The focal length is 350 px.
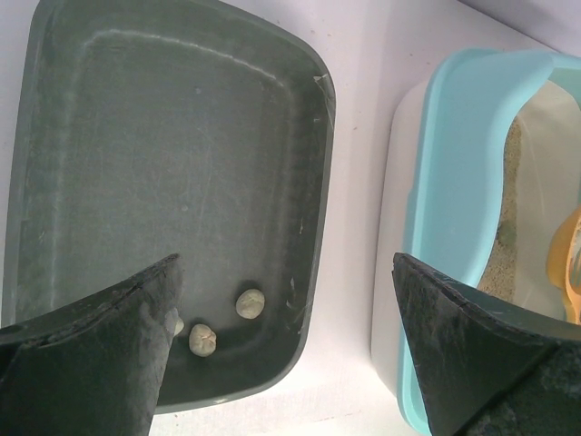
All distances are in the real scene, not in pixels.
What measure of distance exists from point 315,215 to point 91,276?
0.221 metres

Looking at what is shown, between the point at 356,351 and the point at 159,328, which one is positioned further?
the point at 356,351

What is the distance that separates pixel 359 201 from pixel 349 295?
0.123 metres

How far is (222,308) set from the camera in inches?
15.11

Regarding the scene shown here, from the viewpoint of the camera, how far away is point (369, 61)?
1.455ft

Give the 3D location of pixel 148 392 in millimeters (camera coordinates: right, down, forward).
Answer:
(-46, 56, 112)

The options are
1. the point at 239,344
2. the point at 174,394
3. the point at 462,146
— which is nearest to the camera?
the point at 174,394

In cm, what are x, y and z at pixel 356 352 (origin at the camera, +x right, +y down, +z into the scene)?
(8.5, 18.0, 47.3)

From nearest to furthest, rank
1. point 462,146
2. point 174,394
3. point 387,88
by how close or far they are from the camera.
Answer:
point 174,394, point 462,146, point 387,88

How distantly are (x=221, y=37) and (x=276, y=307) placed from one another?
0.285m

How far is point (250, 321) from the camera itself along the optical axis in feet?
1.301

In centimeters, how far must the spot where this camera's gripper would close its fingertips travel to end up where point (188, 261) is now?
24.1

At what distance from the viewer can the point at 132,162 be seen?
0.333 meters

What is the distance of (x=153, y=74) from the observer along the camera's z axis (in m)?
0.334

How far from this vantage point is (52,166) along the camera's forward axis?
0.298 meters

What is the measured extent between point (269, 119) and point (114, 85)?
15.4 centimetres

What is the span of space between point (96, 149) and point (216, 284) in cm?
17.6

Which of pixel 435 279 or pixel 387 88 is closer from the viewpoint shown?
pixel 435 279

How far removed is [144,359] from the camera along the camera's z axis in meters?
0.109

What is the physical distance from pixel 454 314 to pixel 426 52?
48.4 cm

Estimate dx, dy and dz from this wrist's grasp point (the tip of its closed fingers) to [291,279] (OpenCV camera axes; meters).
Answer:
(0.001, 0.048, 0.239)

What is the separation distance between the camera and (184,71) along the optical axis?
34.6cm

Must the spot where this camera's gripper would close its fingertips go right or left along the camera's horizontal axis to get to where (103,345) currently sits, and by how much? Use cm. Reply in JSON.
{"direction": "left", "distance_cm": 4.4}

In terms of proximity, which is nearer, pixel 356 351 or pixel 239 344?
pixel 239 344

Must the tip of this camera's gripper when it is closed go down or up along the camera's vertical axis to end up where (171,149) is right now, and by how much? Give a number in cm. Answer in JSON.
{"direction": "up", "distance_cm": 8.7}

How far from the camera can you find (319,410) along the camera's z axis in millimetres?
454

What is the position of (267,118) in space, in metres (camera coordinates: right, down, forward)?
(-0.029, -0.110, 0.389)
